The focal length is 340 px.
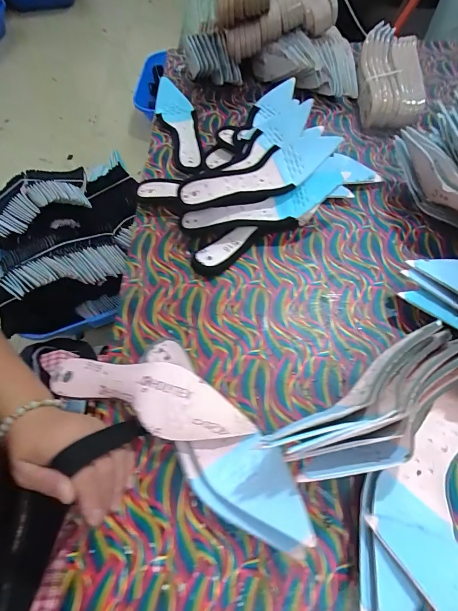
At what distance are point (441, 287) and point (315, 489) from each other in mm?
269

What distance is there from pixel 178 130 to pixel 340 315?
18.22 inches

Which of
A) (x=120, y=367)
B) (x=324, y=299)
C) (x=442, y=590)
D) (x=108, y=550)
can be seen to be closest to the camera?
(x=442, y=590)

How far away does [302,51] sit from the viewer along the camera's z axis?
2.233ft

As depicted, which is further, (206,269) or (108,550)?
(206,269)

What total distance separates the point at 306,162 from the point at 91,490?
46.2cm

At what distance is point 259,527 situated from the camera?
27.8 centimetres

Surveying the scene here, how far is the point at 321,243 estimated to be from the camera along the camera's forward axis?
0.483 meters

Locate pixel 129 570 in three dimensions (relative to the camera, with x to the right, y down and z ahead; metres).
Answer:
(-0.088, 0.233, 0.298)

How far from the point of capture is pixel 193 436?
32.8 centimetres

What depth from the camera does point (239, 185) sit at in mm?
467

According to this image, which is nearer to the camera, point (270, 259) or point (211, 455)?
point (211, 455)

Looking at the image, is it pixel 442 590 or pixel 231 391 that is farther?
pixel 231 391

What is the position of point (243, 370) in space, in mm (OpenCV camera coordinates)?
(17, 74, 390)

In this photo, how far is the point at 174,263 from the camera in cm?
47.2

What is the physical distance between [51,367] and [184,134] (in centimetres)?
46.4

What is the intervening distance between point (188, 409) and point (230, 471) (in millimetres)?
69

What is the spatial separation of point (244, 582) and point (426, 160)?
52.8 centimetres

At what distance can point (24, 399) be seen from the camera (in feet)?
1.145

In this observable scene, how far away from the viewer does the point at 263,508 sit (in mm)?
283

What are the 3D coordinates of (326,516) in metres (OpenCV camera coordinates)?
(0.091, 0.196, 0.316)

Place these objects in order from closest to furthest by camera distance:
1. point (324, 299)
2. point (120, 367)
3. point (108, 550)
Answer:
point (108, 550)
point (120, 367)
point (324, 299)

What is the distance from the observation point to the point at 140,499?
326 millimetres
